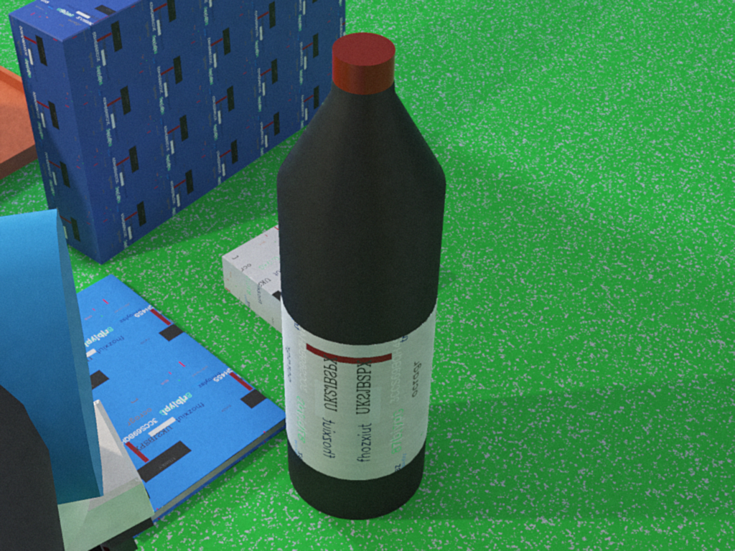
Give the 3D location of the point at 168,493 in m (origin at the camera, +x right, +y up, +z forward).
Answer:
(-0.124, -0.136, 0.742)

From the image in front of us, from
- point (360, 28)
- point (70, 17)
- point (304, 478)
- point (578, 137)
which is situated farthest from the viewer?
point (360, 28)

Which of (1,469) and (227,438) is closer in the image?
(1,469)

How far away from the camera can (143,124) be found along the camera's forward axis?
881 mm

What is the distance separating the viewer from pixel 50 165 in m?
0.880

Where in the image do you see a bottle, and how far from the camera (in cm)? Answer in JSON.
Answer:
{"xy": [359, 289], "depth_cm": 61.1}

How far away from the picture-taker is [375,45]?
56.9cm

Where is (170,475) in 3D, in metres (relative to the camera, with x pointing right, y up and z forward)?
(-0.124, -0.126, 0.752)

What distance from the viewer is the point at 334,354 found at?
0.646 m

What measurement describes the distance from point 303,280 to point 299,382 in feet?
0.273

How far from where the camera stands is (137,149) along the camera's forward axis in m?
0.888

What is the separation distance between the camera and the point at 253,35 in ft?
3.081

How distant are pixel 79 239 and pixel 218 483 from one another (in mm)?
254

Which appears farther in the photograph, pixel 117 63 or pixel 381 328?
pixel 117 63

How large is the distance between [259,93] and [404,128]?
0.415 metres

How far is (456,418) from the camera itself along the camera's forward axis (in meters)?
0.806

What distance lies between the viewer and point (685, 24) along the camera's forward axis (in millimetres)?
1197

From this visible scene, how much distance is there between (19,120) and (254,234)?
0.262m
